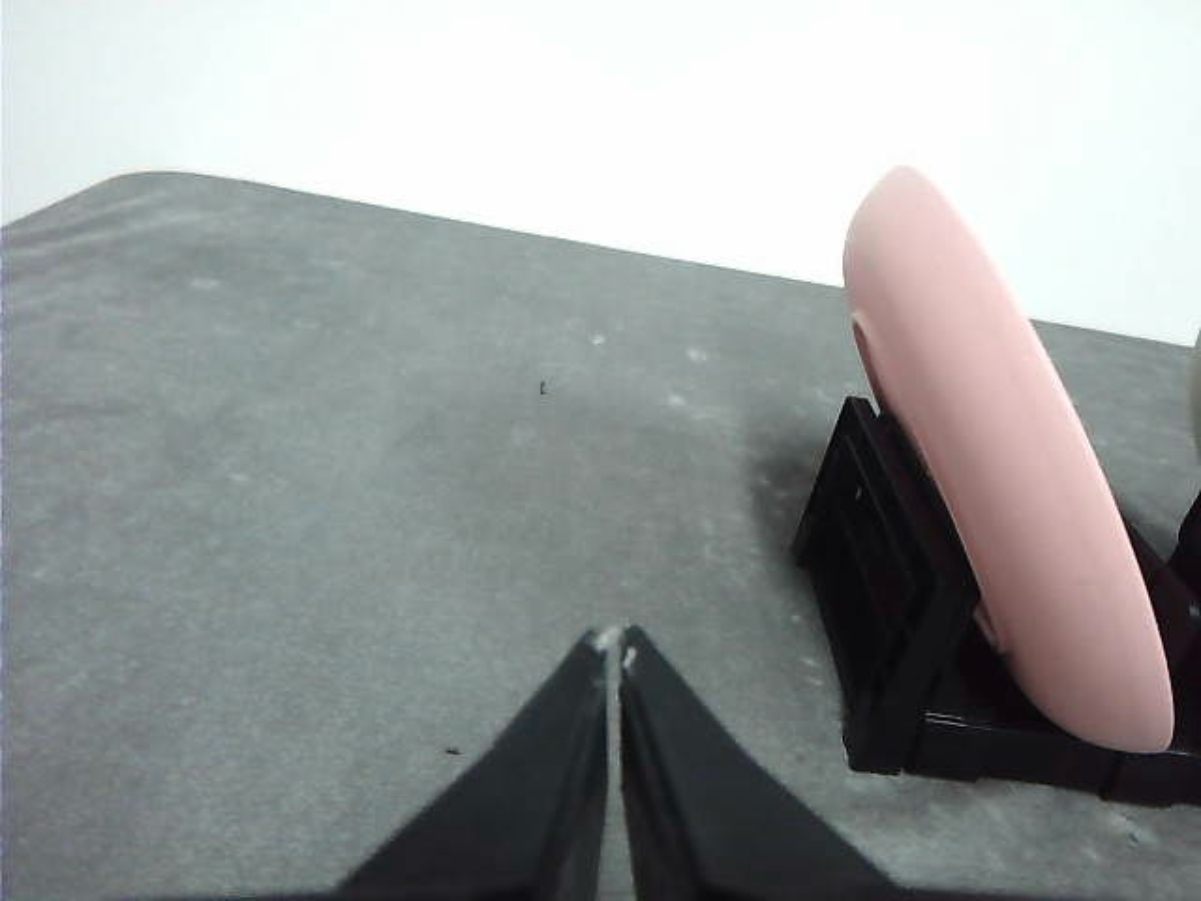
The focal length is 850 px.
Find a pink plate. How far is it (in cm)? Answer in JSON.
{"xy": [957, 365], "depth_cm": 21.0}
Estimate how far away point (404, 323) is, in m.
0.51
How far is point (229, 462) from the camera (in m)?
0.36
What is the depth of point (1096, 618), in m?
0.20
